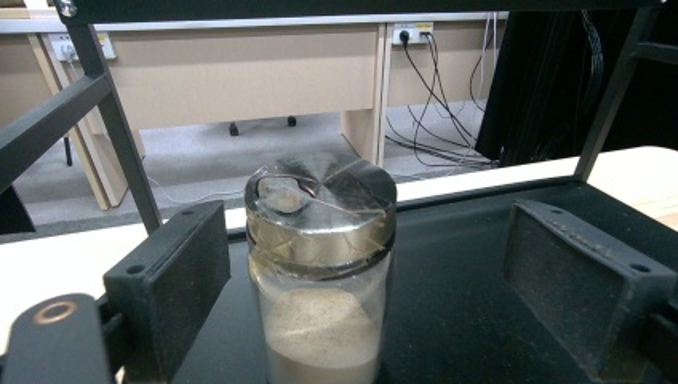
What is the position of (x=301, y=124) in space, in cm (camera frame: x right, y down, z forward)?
(-24.7, -45.3, 231.0)

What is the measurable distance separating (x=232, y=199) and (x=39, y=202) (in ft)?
2.717

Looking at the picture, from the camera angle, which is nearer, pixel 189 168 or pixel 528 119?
pixel 528 119

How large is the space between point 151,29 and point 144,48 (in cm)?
7.1

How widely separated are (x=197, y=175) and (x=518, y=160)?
1.444m

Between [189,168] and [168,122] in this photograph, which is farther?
[189,168]

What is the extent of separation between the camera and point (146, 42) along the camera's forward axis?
3.907 feet

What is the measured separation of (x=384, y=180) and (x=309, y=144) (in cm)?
192.6

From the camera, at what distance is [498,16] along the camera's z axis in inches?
55.91

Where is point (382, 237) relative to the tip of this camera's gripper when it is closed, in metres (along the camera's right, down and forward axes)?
(0.005, 0.008, 0.001)

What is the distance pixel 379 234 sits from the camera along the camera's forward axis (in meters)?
0.112

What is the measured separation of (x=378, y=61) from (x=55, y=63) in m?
1.145

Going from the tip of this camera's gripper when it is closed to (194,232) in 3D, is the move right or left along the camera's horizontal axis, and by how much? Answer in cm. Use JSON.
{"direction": "left", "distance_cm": 4.3}

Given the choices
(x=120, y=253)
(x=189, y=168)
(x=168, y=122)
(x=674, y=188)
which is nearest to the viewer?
(x=120, y=253)

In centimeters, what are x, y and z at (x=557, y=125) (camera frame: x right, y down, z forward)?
(81.0, -24.6, 127.6)

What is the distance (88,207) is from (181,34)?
32.71 inches

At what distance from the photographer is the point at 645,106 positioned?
1.017 meters

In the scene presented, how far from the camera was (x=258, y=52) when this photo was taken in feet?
4.287

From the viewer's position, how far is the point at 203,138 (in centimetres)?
210.3

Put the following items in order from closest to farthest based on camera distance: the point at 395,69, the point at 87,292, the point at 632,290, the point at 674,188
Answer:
1. the point at 632,290
2. the point at 87,292
3. the point at 674,188
4. the point at 395,69

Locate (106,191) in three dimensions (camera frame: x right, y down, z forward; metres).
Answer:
(-0.939, -0.004, 1.393)

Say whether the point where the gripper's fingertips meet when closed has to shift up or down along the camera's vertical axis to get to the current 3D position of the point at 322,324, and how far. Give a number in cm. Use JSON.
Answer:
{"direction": "down", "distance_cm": 3.9}

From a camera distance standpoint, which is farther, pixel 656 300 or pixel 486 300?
pixel 486 300

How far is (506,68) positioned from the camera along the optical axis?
47.04 inches

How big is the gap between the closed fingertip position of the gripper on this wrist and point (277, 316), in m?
0.051

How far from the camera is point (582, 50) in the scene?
1.116 m

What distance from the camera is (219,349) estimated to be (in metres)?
0.186
